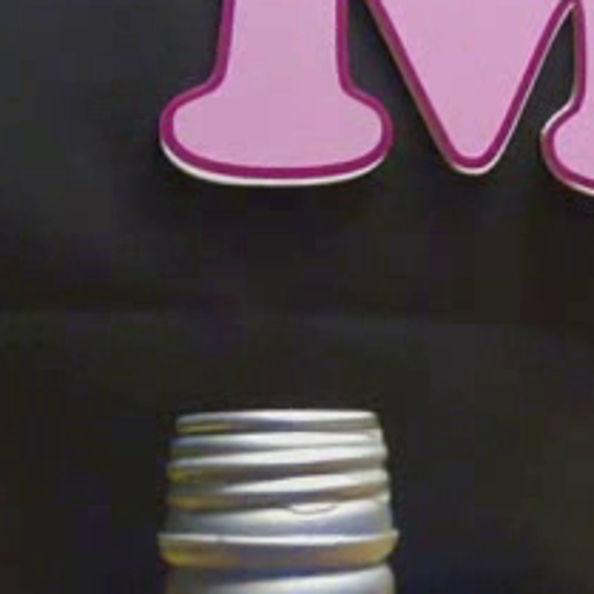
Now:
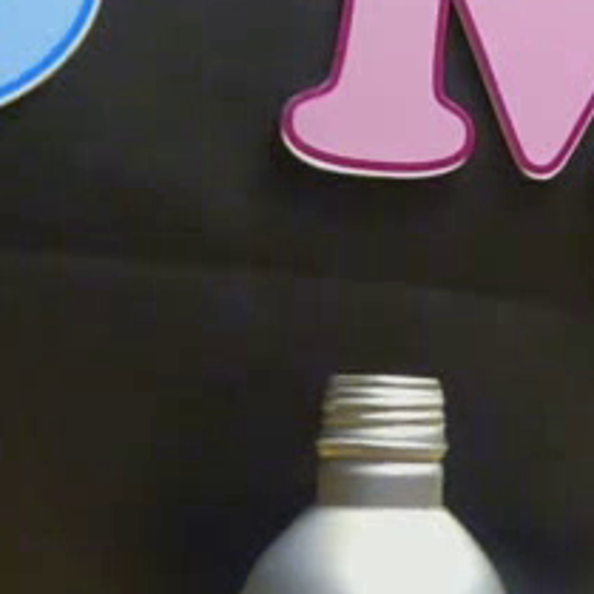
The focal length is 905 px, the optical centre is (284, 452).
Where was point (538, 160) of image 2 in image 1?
[469, 152]
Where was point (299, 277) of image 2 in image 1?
[199, 313]
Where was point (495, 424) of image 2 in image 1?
[446, 461]
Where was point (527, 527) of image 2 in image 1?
[496, 576]
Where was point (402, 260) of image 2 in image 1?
[318, 282]
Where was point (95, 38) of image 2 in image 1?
out of view
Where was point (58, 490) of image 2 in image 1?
out of view
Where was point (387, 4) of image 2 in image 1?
out of view
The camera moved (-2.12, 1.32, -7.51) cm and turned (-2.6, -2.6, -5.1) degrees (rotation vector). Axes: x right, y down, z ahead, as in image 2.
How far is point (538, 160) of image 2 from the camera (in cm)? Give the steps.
In image 1: (469, 152)
Lens distortion: too large to triangulate
Depth by eye: about 46.5 cm
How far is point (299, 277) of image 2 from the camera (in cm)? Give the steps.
In image 1: (199, 313)
Lens distortion: too large to triangulate
Depth by eye: about 46.9 cm
